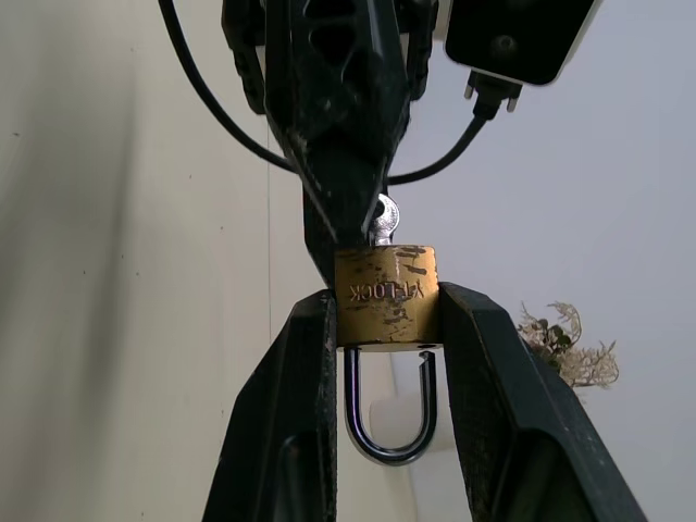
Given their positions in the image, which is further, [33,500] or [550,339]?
[550,339]

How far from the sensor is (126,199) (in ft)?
0.822

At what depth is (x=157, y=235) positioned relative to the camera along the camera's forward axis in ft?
0.869

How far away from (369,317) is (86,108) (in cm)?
23.3

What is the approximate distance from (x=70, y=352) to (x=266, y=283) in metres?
0.202

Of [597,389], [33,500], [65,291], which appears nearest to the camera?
[33,500]

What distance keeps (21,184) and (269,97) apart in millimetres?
164

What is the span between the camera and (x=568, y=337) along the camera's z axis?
57.8 cm

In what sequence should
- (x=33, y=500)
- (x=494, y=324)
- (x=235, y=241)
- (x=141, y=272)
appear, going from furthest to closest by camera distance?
(x=235, y=241), (x=141, y=272), (x=33, y=500), (x=494, y=324)

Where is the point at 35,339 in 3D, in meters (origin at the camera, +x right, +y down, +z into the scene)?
(-0.127, 0.033, 0.176)

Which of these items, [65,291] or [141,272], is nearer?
[65,291]

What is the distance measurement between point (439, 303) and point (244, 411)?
0.050 meters

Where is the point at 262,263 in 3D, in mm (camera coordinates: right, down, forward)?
(-71, 3, 384)

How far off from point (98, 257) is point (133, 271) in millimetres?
23

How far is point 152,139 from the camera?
28.5 centimetres

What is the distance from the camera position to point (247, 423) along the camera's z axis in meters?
0.063

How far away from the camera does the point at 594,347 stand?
0.571 metres

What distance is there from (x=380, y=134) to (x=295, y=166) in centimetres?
2.0

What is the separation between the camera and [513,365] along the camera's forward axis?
66mm

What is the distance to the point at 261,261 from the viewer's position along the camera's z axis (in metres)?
0.383

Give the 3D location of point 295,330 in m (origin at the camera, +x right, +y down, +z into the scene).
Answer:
(-0.009, 0.013, 0.078)

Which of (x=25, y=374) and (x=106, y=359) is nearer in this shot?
(x=25, y=374)

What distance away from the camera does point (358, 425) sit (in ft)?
0.320
